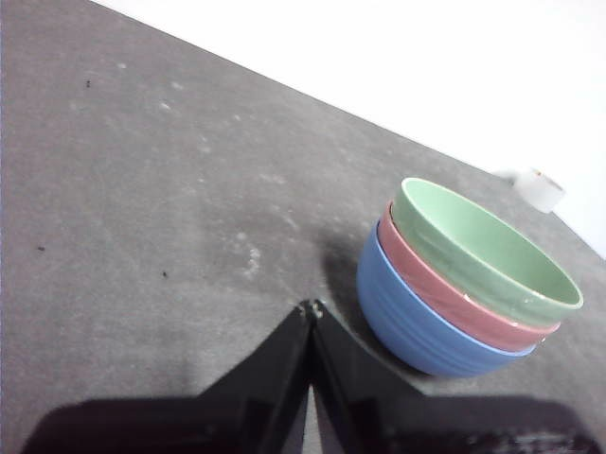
Query: Measuring x from the photo's centre, increasing to the right, is the green bowl at (514, 286)'s horizontal error negative or positive?
Result: Positive.
Query: Which border of the frame, right or left, lies nearest the blue bowl at (407, 325)?
Result: Right.
